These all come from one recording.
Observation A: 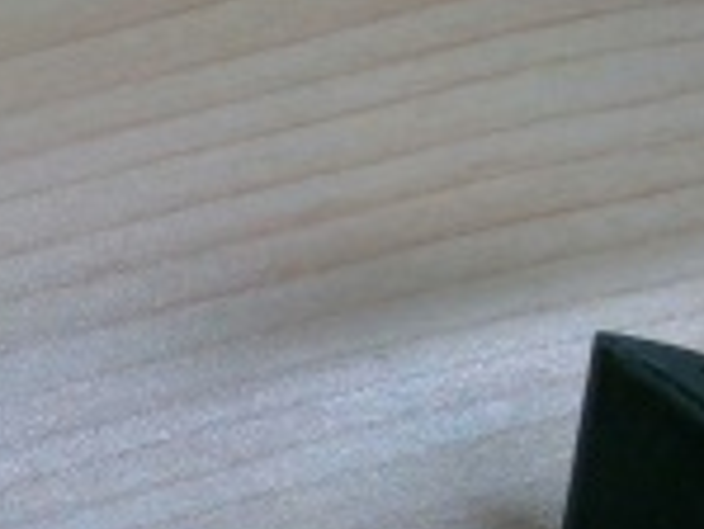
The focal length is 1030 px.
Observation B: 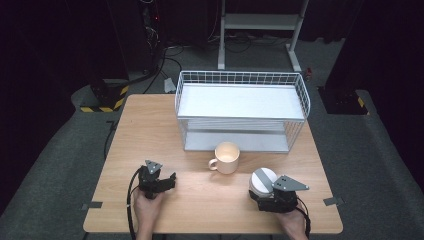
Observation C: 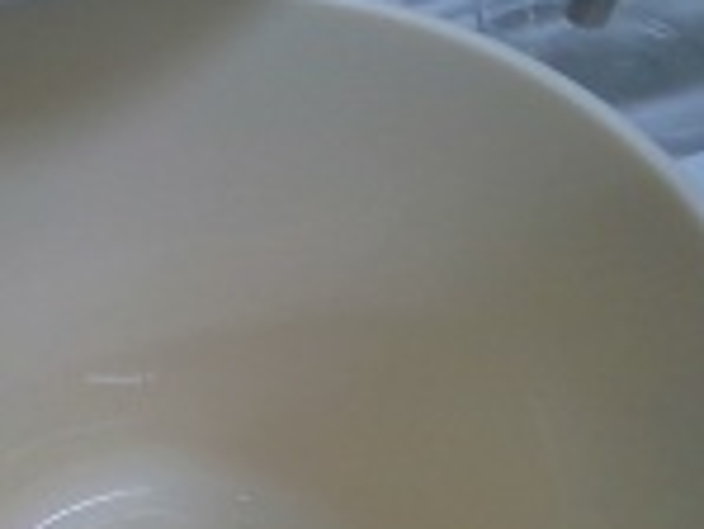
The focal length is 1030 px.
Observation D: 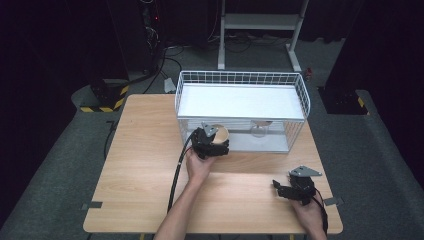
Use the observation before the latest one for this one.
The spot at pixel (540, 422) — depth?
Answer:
~4.1in.
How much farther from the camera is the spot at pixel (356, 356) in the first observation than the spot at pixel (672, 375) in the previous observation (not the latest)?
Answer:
1.0in.
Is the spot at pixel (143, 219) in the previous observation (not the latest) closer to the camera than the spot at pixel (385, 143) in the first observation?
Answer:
Yes.
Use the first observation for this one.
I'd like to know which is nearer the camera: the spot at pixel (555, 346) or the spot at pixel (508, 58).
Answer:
The spot at pixel (555, 346).
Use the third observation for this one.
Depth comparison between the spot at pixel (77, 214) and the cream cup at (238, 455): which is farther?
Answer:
The cream cup at (238, 455).
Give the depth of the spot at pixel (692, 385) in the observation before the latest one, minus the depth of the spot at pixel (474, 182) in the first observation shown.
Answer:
-1.8in.
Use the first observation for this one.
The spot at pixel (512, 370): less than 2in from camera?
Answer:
No.
